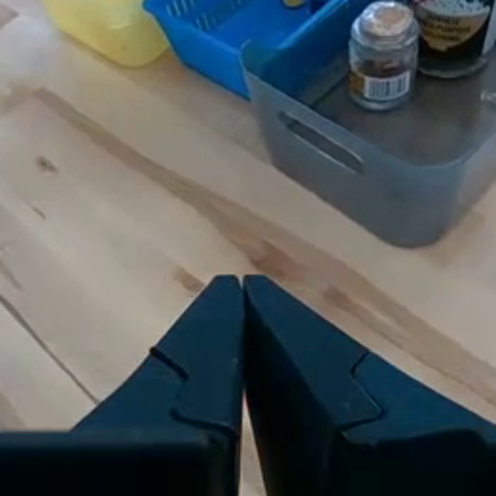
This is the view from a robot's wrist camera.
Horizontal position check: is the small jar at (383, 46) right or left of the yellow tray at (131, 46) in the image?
Right
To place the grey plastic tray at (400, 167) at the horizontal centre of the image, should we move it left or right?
Left
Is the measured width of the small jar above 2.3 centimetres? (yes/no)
Yes
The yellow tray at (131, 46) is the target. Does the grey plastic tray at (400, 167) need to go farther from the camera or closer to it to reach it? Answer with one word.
Farther
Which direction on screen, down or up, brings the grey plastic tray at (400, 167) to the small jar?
Up
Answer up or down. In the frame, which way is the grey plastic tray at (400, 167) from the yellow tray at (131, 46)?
Down
